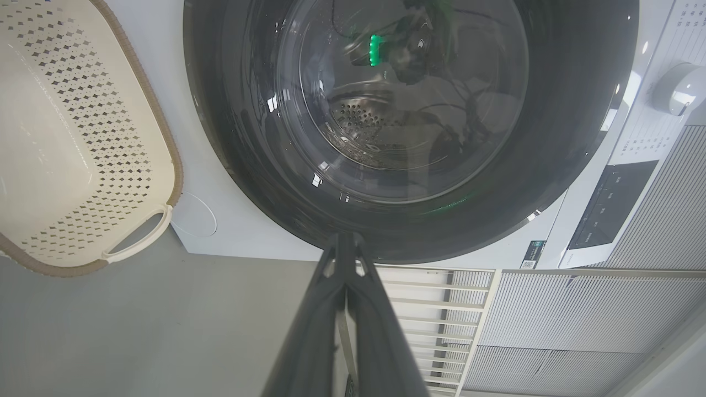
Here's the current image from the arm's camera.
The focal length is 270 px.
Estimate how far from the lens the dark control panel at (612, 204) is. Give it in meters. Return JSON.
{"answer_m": 0.370}
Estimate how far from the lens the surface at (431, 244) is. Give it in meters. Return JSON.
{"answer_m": 0.389}
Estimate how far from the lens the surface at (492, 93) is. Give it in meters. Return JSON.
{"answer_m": 0.309}
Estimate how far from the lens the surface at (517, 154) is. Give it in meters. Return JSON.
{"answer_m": 0.320}
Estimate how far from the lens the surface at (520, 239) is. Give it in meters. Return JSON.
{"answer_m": 0.412}
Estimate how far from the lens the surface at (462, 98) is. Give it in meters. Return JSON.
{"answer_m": 0.324}
